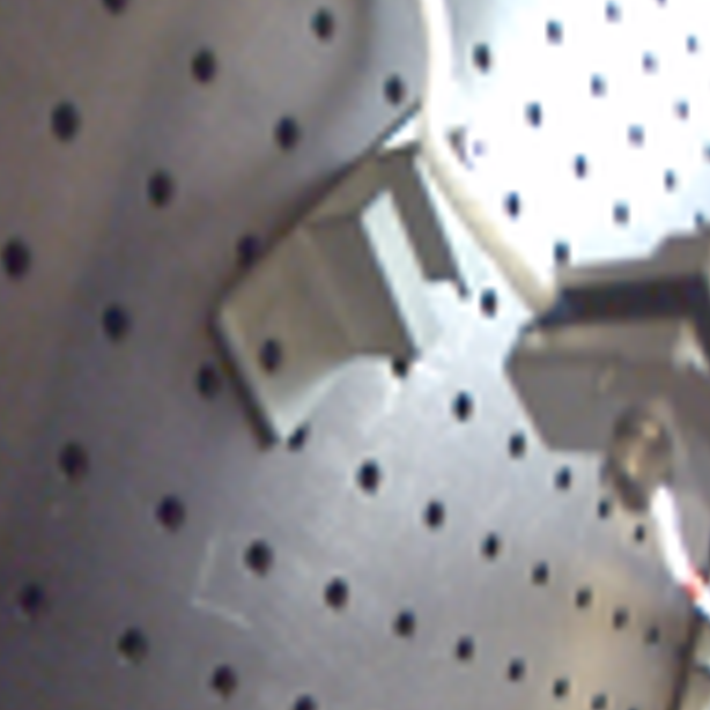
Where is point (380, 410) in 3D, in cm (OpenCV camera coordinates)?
(0.7, 1.1, 20.2)

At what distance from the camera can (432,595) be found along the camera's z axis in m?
0.214

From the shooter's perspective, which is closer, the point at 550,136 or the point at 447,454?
the point at 447,454

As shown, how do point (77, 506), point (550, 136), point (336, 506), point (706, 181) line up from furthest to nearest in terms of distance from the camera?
1. point (706, 181)
2. point (550, 136)
3. point (336, 506)
4. point (77, 506)

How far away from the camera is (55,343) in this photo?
0.154 m

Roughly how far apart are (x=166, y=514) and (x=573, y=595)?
140mm

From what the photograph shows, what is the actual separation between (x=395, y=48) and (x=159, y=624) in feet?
0.409

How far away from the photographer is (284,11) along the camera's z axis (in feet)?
0.597

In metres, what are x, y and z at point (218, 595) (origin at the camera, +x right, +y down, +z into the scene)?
(-0.032, 0.042, 0.177)

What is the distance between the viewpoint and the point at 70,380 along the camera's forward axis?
156 millimetres

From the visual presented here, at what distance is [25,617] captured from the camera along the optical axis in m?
0.151

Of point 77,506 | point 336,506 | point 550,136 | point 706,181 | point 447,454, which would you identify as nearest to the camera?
point 77,506

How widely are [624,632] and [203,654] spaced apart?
166 mm

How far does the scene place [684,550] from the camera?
0.289 meters

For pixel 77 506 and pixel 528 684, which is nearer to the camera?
pixel 77 506

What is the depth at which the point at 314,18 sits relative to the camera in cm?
19.2

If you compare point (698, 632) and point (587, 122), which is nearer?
point (587, 122)

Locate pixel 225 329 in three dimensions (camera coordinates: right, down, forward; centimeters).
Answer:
(-2.9, -0.4, 17.2)

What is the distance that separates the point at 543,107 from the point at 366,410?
0.096m

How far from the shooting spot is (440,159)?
164 mm

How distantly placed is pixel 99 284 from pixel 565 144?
15.2cm

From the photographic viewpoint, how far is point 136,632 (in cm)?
16.9

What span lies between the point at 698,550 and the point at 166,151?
0.801 feet
